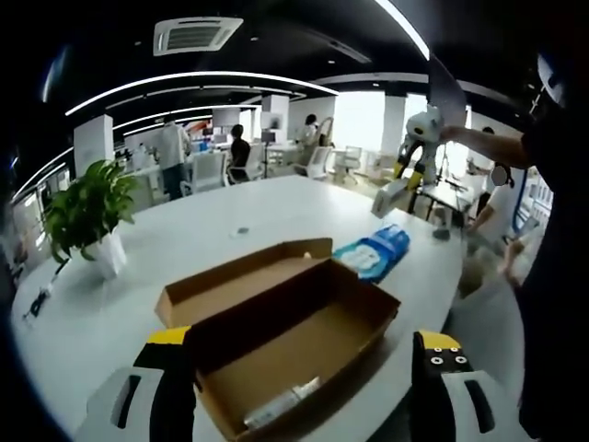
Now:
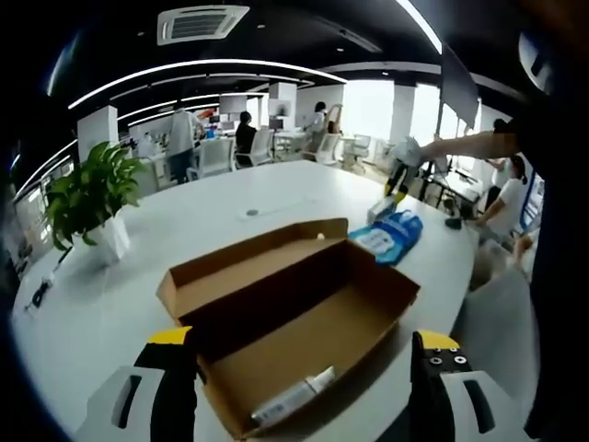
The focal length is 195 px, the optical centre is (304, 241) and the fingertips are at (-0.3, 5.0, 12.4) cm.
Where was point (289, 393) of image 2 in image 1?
[277, 401]
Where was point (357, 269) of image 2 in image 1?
[341, 286]
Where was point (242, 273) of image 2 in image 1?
[234, 290]
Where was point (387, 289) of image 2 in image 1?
[370, 305]
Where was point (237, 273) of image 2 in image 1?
[230, 290]
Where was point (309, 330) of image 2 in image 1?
[297, 343]
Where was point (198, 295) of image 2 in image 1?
[193, 311]
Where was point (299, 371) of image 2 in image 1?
[287, 381]
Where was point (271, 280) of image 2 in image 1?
[260, 298]
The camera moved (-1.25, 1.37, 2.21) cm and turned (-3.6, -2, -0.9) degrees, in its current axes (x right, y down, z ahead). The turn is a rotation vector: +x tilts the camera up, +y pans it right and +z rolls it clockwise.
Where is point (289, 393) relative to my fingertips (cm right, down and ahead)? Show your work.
Same point in image 1: (277, 401)
Lens distortion: too large to triangulate
Estimated depth ≈ 17.3 cm
Right of the camera ≈ -1.8 cm
Down from the camera ≈ 17.5 cm
From the fingertips = (right, down, depth) − fingertips = (-1.8, 17.5, 17.3) − (-0.3, 5.0, 12.4) = (-1.5, 12.5, 4.9) cm
Would the fingertips close on that exact spot? no
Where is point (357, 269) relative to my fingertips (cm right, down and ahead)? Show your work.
Same point in image 1: (341, 286)
Lens distortion: small
Corrected for the turn = (341, 286) rotated by (3.6, 2, 0.9) degrees = (347, 274)
Parallax in x = 347 − 357 = -10 px
Pixels from centre = 347 − 304 = 43 px
Depth = (focal length × move right − pixels from centre × move ahead) / parallax = (195 × (-1.25) − 43 × 2.21) / (-10) = (-243.75 − 95.03) / (-10) = -338.78 / (-10) = 33.9 cm
Right of the camera ≈ 9.5 cm
Down from the camera ≈ 5.1 cm
From the fingertips = (right, down, depth) − fingertips = (9.5, 5.1, 33.9) − (-0.3, 5.0, 12.4) = (9.8, 0.1, 21.5) cm
Would the fingertips close on that exact spot? no
